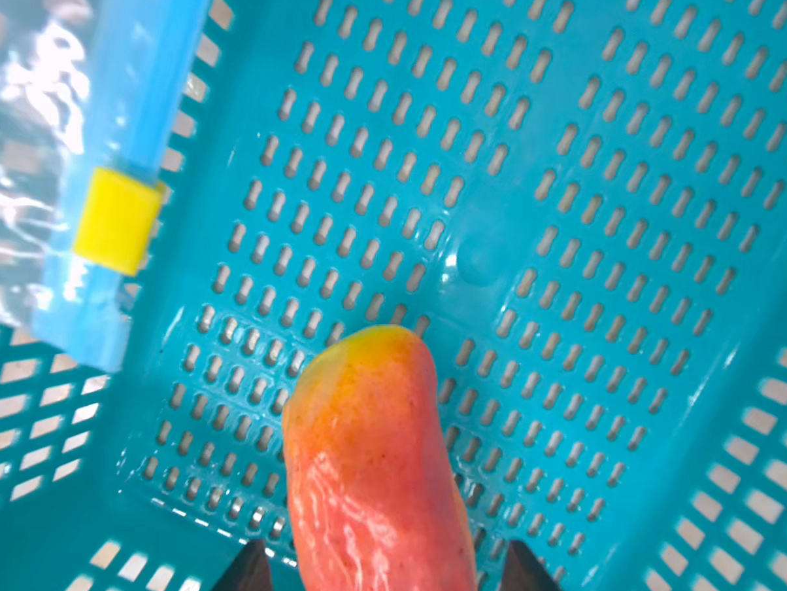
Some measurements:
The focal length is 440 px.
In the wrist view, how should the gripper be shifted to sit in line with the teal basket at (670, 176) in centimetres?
Right 9.1 centimetres and up 6.3 centimetres.
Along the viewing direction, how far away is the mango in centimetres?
Around 11.7 centimetres.
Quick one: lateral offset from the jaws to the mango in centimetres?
Left 0.5 centimetres.
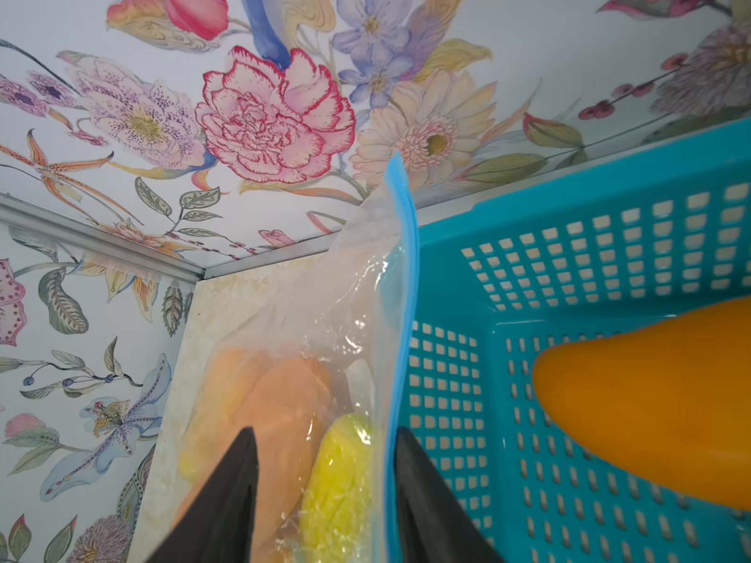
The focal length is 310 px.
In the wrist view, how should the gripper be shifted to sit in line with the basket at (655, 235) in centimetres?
Right 15.3 centimetres and up 3.5 centimetres.
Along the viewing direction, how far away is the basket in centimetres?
Around 14.9 centimetres.
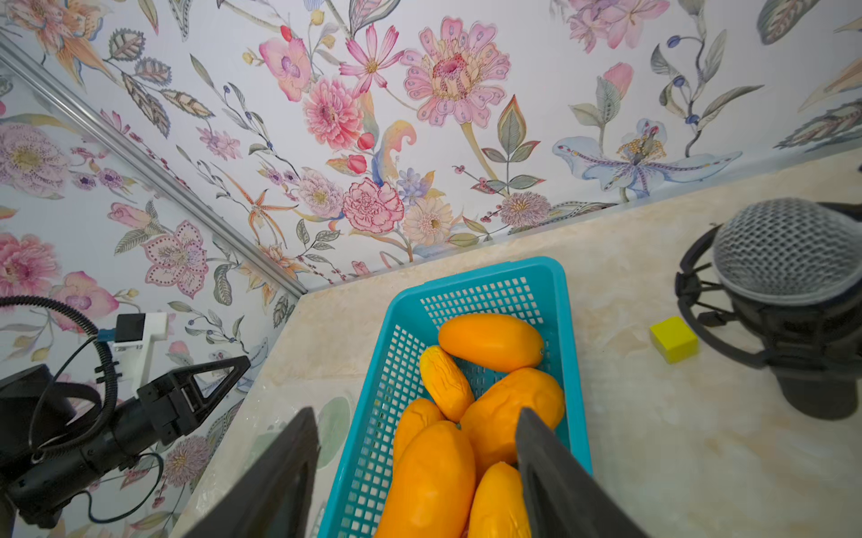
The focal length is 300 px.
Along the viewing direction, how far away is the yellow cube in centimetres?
Around 31.0 centimetres.
